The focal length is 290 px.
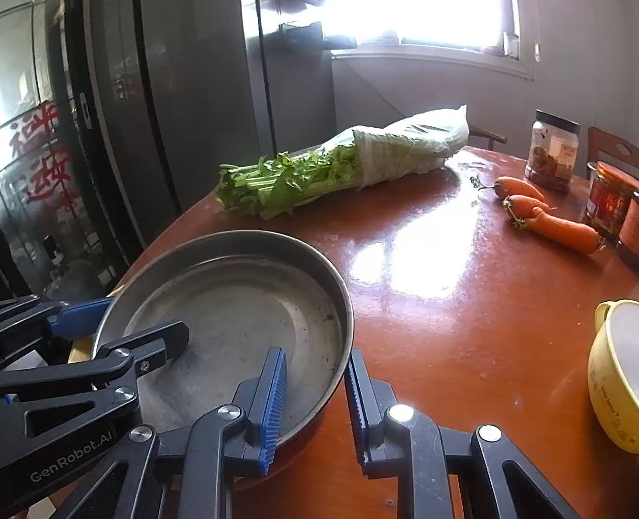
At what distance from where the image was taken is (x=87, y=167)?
107.6 centimetres

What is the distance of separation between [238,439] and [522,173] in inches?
24.45

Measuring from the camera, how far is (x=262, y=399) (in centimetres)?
8.5

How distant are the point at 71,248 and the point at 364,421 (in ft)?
5.366

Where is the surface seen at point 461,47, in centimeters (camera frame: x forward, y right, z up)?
(94.3, 62.5, 95.3)

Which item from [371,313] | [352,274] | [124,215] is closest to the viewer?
[371,313]

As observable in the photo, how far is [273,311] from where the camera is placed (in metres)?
0.156

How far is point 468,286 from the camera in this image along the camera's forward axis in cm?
21.7

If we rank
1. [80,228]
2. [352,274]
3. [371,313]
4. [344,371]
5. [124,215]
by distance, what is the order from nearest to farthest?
[344,371]
[371,313]
[352,274]
[80,228]
[124,215]

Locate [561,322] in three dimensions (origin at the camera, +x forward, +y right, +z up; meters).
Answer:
(0.174, 0.195, -0.046)

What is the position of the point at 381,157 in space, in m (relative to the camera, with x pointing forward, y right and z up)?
(0.342, 0.076, 0.125)

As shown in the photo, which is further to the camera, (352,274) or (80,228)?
(80,228)

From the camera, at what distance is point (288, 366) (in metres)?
0.133

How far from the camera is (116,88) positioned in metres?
0.926

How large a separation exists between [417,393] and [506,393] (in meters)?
0.058

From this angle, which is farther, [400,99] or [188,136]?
[400,99]

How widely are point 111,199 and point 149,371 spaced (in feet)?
5.127

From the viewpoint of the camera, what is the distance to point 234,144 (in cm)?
84.4

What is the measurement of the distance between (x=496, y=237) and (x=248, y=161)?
2.525ft

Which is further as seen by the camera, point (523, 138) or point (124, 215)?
point (124, 215)

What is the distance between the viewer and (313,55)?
3.178ft

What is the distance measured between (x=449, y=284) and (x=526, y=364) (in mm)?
91

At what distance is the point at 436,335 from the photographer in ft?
0.594
